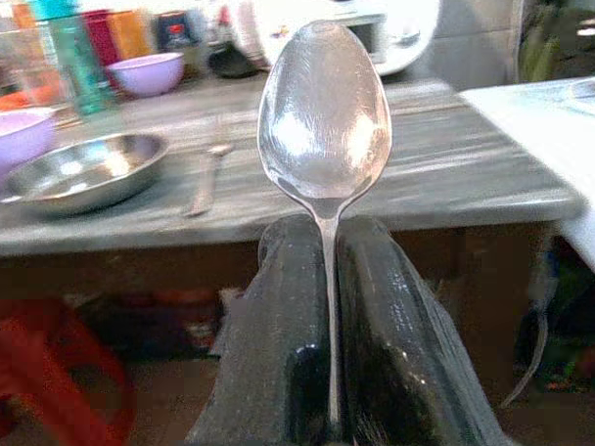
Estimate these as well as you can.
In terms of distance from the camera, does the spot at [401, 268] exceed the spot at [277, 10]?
No.

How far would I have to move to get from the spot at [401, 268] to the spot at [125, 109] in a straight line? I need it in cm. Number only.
75.3

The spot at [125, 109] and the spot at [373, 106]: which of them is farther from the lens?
spot at [125, 109]

